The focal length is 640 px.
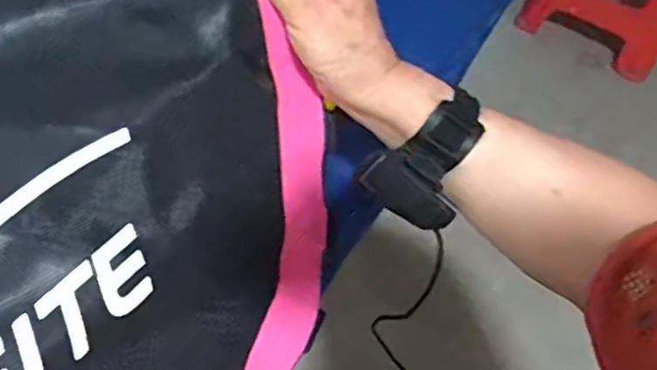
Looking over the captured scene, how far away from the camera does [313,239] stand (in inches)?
18.88

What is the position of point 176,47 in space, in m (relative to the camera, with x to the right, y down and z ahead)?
(-0.102, -0.091, 0.412)

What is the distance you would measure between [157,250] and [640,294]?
11.17 inches

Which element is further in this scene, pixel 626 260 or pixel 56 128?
pixel 626 260

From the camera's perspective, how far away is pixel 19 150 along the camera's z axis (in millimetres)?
377

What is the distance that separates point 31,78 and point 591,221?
1.206ft

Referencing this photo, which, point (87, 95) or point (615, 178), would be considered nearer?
point (87, 95)

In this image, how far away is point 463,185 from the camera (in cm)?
45.9

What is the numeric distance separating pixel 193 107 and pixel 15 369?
0.197 m

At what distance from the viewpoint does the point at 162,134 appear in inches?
16.38

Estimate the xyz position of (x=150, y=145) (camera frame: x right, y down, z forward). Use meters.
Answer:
(-0.118, -0.026, 0.411)

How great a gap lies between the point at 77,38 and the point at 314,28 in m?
0.153

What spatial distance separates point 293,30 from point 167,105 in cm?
9.7

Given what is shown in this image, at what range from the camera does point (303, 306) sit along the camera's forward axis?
47.5cm

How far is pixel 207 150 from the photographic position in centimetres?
43.4

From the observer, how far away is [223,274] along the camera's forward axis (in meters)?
0.430

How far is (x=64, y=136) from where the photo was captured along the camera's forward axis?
386mm

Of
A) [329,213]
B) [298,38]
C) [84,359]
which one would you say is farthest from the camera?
[329,213]

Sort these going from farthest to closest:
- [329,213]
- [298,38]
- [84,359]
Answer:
[329,213] → [298,38] → [84,359]

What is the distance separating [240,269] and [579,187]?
225 mm

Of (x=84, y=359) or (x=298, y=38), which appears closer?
(x=84, y=359)

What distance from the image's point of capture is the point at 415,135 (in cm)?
45.1

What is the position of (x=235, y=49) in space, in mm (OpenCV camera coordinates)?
(-65, -94, 435)
